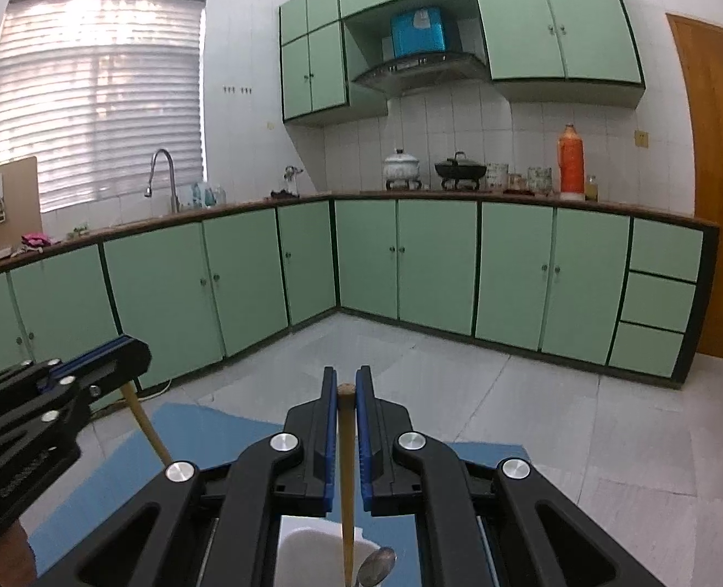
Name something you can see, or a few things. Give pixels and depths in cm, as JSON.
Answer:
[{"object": "metal spoon", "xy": [376, 569], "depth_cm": 15.5}, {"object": "orange thermos", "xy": [571, 163], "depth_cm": 120.0}, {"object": "blue mat", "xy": [192, 442], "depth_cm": 41.8}]

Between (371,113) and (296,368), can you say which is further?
(371,113)

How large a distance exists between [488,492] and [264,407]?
1386 millimetres

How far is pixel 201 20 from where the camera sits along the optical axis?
4.970 ft

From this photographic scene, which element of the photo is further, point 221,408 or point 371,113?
point 371,113

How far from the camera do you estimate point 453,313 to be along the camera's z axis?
5.744 ft

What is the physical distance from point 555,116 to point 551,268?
0.969 meters

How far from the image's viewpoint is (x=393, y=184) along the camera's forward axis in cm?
199.2

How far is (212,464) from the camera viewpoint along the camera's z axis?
1.247 feet

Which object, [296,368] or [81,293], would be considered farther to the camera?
[296,368]

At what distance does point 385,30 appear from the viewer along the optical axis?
6.106 feet

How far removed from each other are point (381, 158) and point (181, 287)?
1686 mm

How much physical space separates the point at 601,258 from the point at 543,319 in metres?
0.412

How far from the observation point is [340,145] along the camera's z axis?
254.5 centimetres

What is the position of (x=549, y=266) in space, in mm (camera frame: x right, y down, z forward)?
(852, -118, 1357)

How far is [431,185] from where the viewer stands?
7.140ft

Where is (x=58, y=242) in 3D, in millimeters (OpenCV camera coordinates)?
(-1219, -204, 937)

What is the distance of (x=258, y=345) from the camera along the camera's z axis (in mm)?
1835
